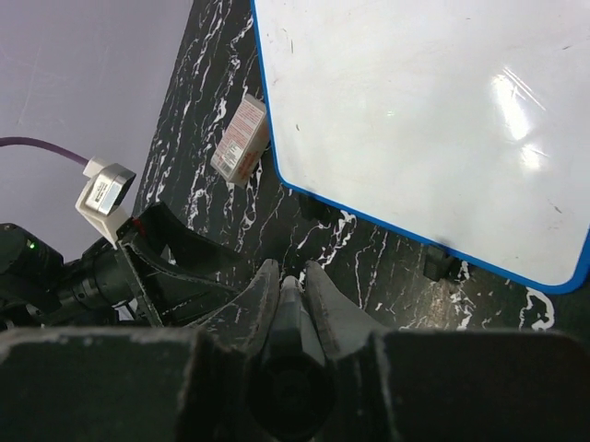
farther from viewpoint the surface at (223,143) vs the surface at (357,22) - The surface at (223,143).
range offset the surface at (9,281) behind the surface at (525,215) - 80 mm.
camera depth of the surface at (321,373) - 63 mm.
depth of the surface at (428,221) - 274 mm.
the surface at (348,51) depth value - 268 mm.
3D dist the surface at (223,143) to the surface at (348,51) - 278 mm.
